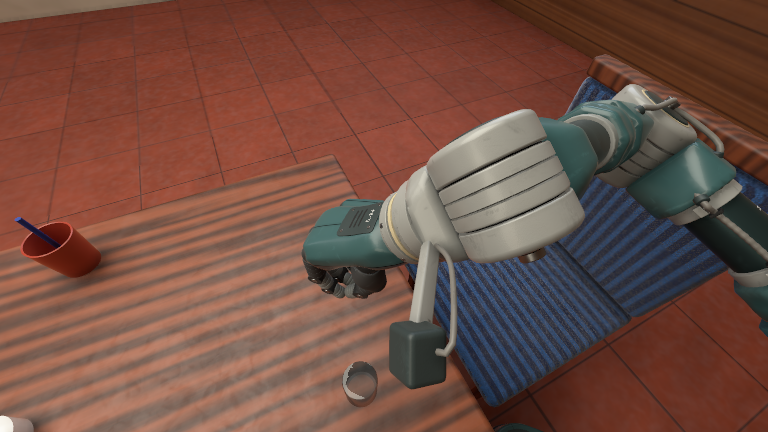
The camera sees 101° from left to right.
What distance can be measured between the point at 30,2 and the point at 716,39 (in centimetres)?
591.8

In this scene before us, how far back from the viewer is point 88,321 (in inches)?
26.24

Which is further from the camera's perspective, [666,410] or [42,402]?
[666,410]

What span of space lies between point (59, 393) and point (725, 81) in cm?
367.4

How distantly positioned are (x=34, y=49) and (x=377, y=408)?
4256mm

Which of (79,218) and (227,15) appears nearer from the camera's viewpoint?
(79,218)

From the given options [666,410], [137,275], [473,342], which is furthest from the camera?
[666,410]

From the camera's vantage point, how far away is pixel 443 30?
331.4 centimetres

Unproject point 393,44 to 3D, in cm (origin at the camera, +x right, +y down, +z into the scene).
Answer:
(9.2, -166.2, 309.3)

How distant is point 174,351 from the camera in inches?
25.02

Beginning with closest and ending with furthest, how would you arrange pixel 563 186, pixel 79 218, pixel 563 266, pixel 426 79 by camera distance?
pixel 563 186, pixel 563 266, pixel 79 218, pixel 426 79

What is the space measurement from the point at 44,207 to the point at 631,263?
2.76 meters

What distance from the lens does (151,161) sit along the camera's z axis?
6.658 ft

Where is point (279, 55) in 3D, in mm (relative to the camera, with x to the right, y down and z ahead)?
(-950, -1459, 2901)

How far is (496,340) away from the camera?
965 mm

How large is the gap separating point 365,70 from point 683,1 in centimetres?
239.8

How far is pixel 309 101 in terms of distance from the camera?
2.48 metres

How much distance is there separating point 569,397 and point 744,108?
248.1 cm

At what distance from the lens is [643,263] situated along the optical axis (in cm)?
89.5

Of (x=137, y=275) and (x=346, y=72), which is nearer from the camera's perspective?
(x=137, y=275)

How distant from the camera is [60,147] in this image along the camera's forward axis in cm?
208.5

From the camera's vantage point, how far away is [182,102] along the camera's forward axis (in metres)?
2.42

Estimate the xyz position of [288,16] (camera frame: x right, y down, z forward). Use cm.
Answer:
(-102.3, -213.7, 341.8)
